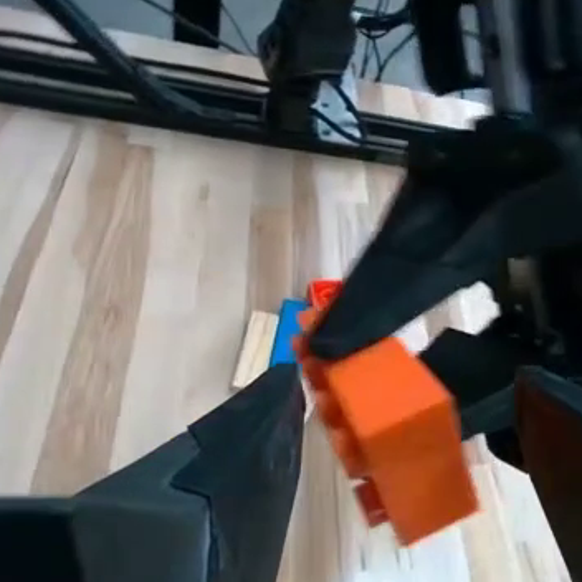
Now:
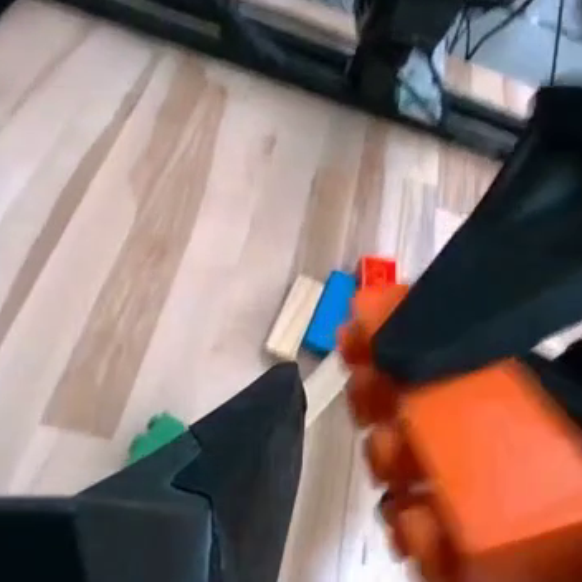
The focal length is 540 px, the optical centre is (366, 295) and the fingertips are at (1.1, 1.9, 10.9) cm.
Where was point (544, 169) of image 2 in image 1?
[415, 202]
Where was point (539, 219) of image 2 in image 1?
[420, 233]
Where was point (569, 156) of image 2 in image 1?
[433, 188]
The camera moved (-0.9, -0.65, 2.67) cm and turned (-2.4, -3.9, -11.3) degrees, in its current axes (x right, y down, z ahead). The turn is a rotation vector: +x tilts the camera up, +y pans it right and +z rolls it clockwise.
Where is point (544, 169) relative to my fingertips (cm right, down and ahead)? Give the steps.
In image 1: (415, 202)
Lens distortion: small
Without the rotation = (415, 202) rotated by (2.4, 3.9, 11.3) degrees = (473, 193)
Shift in x = 473 - 544 = -71 px
Pixels from centre = 473 - 366 = 107 px
Depth = (focal length * move right - pixels from centre * move ahead) / shift = (540 * (-0.9) - 107 * 2.67) / (-71) = (-486 - 285.69) / (-71) = -771.69 / (-71) = 10.9 cm
Right of the camera = (x - centre x) * depth / focal length = (544 - 366) * 10.9 / 540 = 3.6 cm
Down from the camera = (y - centre y) * depth / focal length = (169 - 295) * 10.9 / 540 = -2.5 cm
Offset = (right, down, depth) - fingertips = (3.6, -2.5, 10.9) - (1.1, 1.9, 10.9) = (2.5, -4.4, 0.0) cm
Is that point where the fingertips would close? no
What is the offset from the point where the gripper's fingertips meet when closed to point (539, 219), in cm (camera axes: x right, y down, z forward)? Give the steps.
In image 1: (420, 233)
Lens distortion: small
Without the rotation = (420, 233) rotated by (2.4, 3.9, 11.3) degrees = (471, 225)
Shift in x = 471 - 539 = -68 px
Pixels from centre = 471 - 366 = 105 px
Depth = (focal length * move right - pixels from centre * move ahead) / shift = (540 * (-0.9) - 105 * 2.67) / (-68) = (-486 - 280.35) / (-68) = -766.35 / (-68) = 11.3 cm
Right of the camera = (x - centre x) * depth / focal length = (539 - 366) * 11.3 / 540 = 3.6 cm
Down from the camera = (y - centre y) * depth / focal length = (219 - 295) * 11.3 / 540 = -1.6 cm
Offset = (right, down, depth) - fingertips = (3.6, -1.6, 11.3) - (1.1, 1.9, 10.9) = (2.5, -3.5, 0.4) cm
Is that point where the fingertips would close? no
